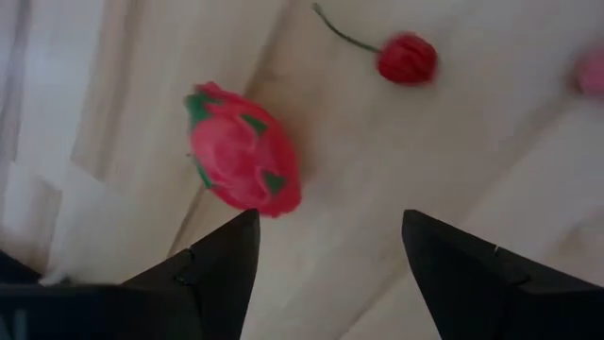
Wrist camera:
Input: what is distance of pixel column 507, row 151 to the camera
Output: 150 millimetres
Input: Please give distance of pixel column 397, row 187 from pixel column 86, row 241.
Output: 231 millimetres
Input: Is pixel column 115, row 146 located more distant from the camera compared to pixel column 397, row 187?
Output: yes
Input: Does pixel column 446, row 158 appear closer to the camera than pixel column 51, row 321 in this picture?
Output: no
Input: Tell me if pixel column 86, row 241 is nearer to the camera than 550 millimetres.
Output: yes
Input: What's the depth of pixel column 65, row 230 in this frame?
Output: 232 millimetres
